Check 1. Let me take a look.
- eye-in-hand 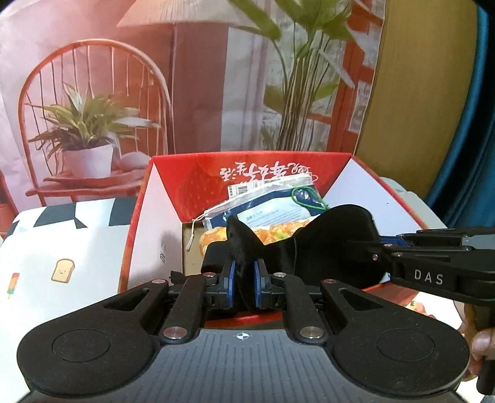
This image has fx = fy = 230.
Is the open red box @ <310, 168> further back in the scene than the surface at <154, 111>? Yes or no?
No.
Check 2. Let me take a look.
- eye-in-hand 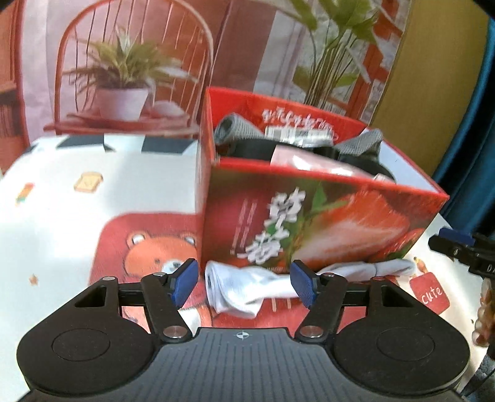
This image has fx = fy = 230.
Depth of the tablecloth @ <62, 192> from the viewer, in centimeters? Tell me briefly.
It's 24.7 centimetres away.
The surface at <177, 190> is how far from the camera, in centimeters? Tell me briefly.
Estimated at 30.3 centimetres.
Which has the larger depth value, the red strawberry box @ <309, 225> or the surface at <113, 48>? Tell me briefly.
I think the surface at <113, 48>.
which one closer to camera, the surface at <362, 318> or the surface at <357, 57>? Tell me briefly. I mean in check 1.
The surface at <362, 318> is the nearer one.
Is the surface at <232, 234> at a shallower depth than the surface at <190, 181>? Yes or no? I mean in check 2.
Yes.
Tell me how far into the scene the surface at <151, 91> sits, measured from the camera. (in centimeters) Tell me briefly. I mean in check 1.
Its depth is about 39.0 centimetres.
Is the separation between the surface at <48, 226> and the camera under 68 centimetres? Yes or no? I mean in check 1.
Yes.
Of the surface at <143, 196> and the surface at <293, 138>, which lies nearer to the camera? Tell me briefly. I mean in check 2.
It's the surface at <143, 196>.
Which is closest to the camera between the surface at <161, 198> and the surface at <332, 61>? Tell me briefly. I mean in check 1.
That's the surface at <161, 198>.
